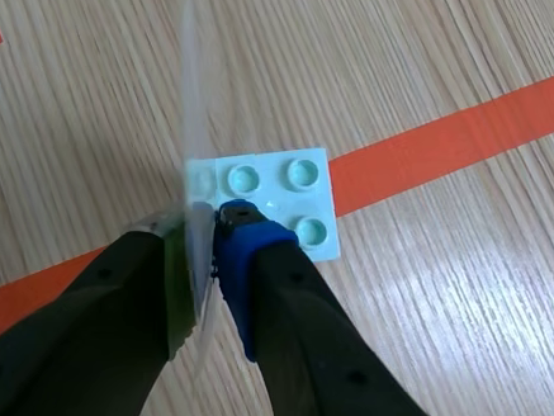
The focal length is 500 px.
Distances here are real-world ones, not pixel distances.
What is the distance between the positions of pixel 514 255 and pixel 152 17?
0.524 ft

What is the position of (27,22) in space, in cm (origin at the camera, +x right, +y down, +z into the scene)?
(-9.3, -6.9, 18.0)

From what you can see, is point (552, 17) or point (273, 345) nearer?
point (273, 345)

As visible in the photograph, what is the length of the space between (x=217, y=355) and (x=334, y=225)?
0.196ft

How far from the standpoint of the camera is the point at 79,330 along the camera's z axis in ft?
0.243

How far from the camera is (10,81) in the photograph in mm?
176

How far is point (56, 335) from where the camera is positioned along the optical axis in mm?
71

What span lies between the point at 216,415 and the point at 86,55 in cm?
13.6

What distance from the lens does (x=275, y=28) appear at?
0.187 metres

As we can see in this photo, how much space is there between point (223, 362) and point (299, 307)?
9.5cm

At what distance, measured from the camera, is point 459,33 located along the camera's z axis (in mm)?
193

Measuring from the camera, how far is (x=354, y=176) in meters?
0.181

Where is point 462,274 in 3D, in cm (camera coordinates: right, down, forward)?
(6.6, 2.4, 17.9)

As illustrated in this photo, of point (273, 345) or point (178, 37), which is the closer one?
point (273, 345)

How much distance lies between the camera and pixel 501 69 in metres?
0.192

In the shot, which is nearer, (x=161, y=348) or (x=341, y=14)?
(x=161, y=348)

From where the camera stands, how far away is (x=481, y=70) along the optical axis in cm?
19.1

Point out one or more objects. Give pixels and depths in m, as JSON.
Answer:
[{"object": "card", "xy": [193, 147], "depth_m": 0.174}]
